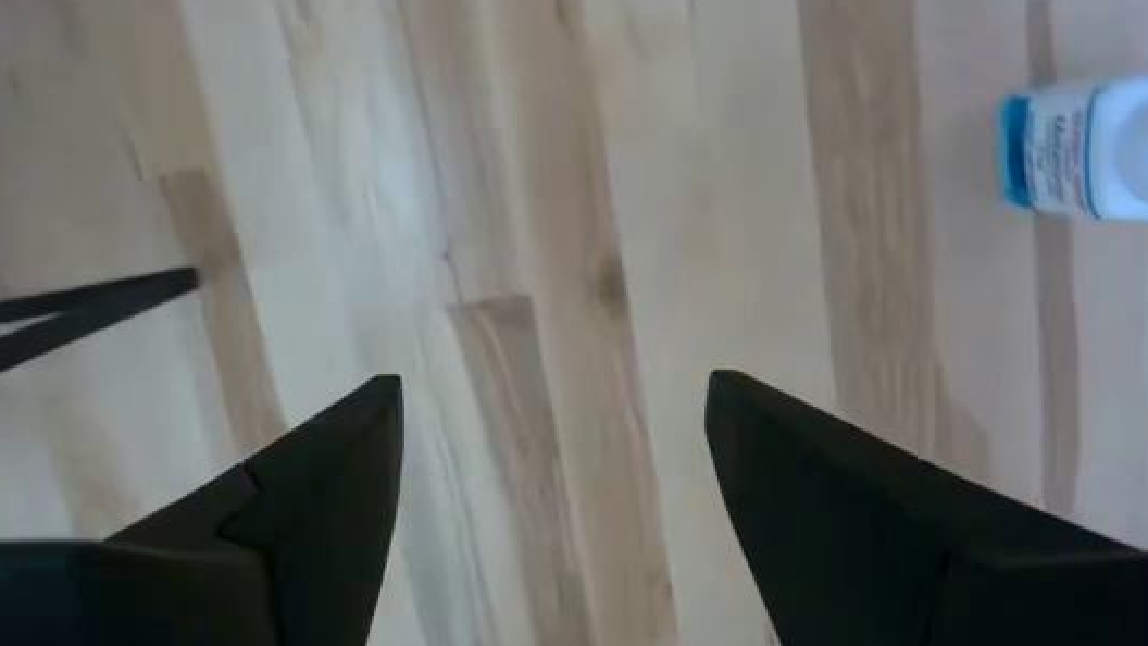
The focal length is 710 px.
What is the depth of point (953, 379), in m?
0.324
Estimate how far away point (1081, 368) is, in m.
0.318
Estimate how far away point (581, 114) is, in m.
0.310
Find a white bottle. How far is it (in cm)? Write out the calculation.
Location: (1088, 133)
Endpoints: (1089, 83), (1089, 216)
Apparent size = 216 − 83 = 133 px
Real size ≈ 4.7 cm
Distance from the camera = focal length × real size / apparent size = 710 × 4.7 / 133 = 25.1 cm
